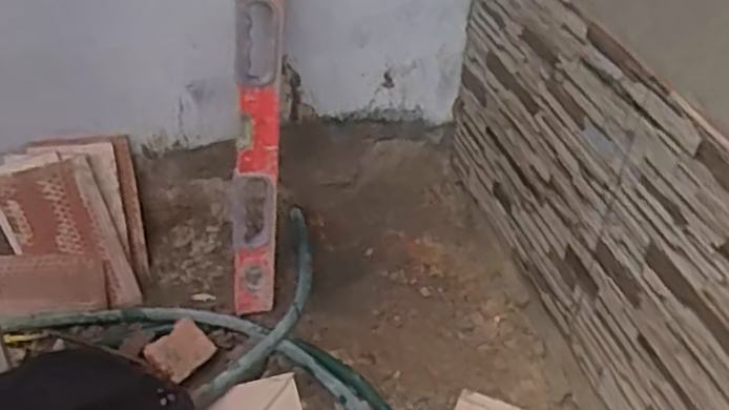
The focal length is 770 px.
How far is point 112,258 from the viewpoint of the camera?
3.657 feet

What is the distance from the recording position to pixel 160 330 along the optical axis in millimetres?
1111

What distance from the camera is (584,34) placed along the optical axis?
2.734ft

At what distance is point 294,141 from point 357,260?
21.1cm

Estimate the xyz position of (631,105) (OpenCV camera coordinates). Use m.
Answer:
(0.270, -0.100, 0.783)

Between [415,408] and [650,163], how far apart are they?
1.496 ft

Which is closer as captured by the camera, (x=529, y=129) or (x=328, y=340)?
(x=529, y=129)

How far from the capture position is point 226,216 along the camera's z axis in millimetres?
1228

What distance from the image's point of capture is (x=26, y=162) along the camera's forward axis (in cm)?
102.5

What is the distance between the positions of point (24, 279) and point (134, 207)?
178mm

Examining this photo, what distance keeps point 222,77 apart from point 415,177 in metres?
0.39

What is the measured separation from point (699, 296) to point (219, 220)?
0.74 meters

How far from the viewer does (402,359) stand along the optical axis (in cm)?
112.1

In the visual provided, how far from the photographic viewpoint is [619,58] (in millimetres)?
792

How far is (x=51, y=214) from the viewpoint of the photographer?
1046 mm

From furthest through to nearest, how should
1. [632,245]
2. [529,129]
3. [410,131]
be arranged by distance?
[410,131] → [529,129] → [632,245]

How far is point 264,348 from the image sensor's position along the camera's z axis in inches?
37.45

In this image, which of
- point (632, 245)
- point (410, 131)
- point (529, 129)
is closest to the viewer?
point (632, 245)

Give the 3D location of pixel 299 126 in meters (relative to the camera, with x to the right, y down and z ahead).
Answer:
(-0.097, -0.117, 1.160)

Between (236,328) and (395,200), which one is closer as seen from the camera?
(236,328)

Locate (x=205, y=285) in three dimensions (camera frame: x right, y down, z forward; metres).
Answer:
(-0.243, 0.123, 1.185)

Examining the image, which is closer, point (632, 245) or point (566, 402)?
point (632, 245)

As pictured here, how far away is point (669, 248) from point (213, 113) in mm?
637
